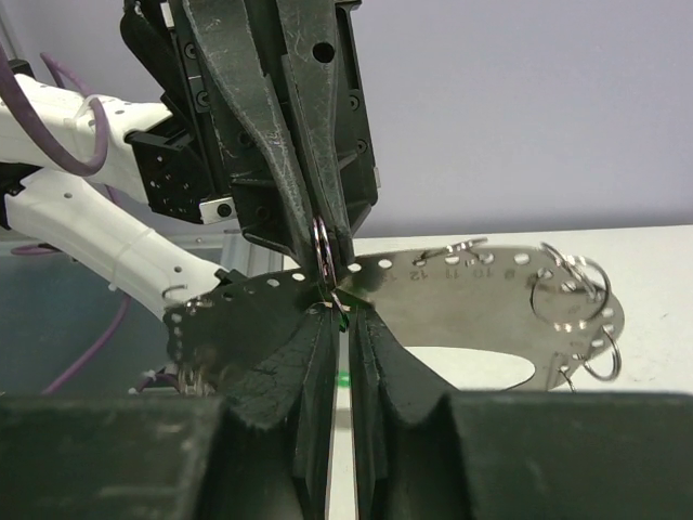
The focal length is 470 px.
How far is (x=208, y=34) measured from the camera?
0.161m

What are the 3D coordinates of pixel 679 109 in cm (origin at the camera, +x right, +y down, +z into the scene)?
(47.6, -21.4, 65.7)

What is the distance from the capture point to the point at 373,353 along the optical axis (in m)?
0.101

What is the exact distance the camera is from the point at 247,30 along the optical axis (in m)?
0.162

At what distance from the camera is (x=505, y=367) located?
540mm

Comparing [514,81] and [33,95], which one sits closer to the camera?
[33,95]

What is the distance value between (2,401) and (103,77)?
65.7 centimetres

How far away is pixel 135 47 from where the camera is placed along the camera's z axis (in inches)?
10.73

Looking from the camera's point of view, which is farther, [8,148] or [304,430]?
[8,148]

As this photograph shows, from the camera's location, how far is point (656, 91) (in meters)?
0.636

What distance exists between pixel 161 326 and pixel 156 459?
0.605 meters

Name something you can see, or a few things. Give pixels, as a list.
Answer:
- keyring (452, 249)
- small split ring (323, 242)

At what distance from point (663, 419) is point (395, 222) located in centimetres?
72.2

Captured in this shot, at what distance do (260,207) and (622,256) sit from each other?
69.3 cm

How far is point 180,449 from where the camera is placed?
3.3 cm

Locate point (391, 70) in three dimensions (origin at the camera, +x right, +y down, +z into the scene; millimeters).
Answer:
(57, -239, 593)

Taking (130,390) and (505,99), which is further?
(505,99)

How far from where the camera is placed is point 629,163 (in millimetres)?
709
